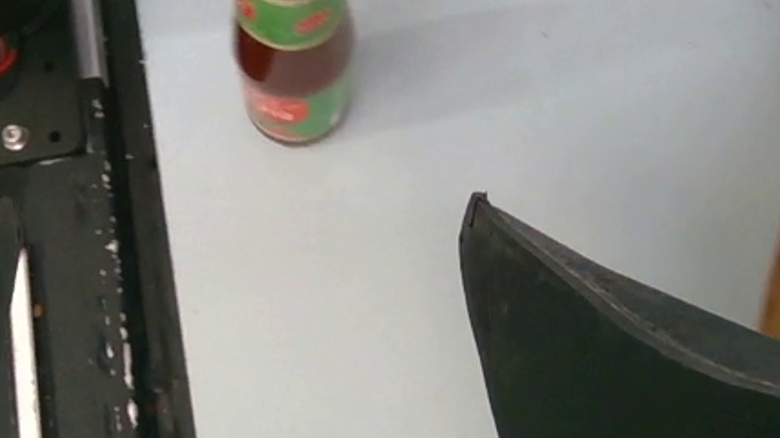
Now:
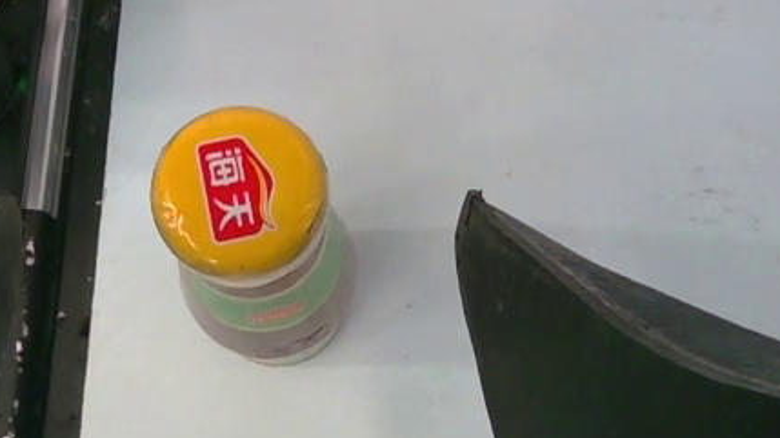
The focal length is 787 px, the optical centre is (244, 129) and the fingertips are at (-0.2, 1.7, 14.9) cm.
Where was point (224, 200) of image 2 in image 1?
out of view
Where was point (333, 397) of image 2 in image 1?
[358, 167]
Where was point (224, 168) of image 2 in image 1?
out of view
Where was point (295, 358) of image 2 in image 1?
[322, 135]
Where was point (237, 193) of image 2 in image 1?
out of view
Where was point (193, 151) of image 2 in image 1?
out of view
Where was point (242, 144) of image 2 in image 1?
out of view
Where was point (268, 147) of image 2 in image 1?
out of view
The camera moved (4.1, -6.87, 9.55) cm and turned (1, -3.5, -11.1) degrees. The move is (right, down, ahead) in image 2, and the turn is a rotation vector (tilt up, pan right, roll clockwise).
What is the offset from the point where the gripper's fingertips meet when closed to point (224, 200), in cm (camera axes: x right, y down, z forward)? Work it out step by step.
Same point in image 1: out of view, so can't triangulate
Depth ~ 14.3 cm
Right of the camera = (x - centre x) * depth / focal length = (224 - 244) * 14.3 / 787 = -0.4 cm
Down from the camera = (y - centre y) * depth / focal length = (200 - 129) * 14.3 / 787 = 1.3 cm
Offset = (right, down, depth) - fingertips = (-0.4, 1.3, 14.3) - (-0.2, 1.7, 14.9) = (-0.2, -0.4, -0.6) cm
Between the fingers? yes
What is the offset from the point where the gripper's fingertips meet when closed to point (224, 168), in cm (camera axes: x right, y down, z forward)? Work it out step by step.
Same point in image 1: out of view, so can't triangulate
Depth ~ 14.5 cm
Right of the camera = (x - centre x) * depth / focal length = (224 - 244) * 14.5 / 787 = -0.4 cm
Down from the camera = (y - centre y) * depth / focal length = (168 - 129) * 14.5 / 787 = 0.7 cm
Offset = (right, down, depth) - fingertips = (-0.4, 0.7, 14.5) - (-0.2, 1.7, 14.9) = (-0.2, -1.0, -0.4) cm
Between the fingers? yes
